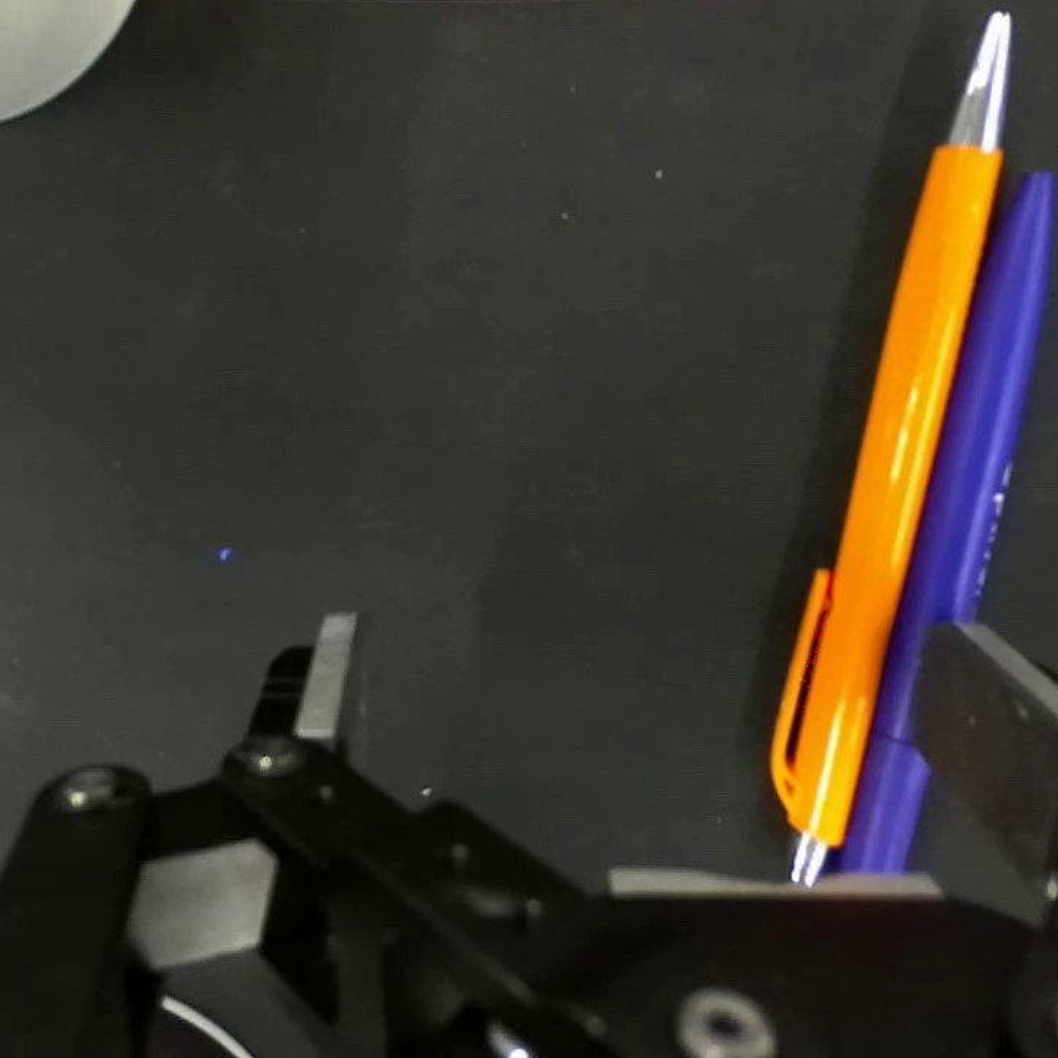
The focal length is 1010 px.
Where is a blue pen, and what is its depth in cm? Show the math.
Location: (964, 428)
Endpoints: (921, 517), (995, 535)
Span in pixels = sqrt((995 - 921)**2 + (535 - 517)**2) = 76 px
Actual span ~ 1.1 cm
Depth = focal length * actual span / span in pixels = 1010 * 1.1 / 76 = 14.6 cm
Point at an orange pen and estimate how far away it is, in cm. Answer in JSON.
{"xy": [898, 485], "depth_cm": 15.4}
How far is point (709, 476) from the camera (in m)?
0.168
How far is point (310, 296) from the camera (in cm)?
16.9
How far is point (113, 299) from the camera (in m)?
0.175
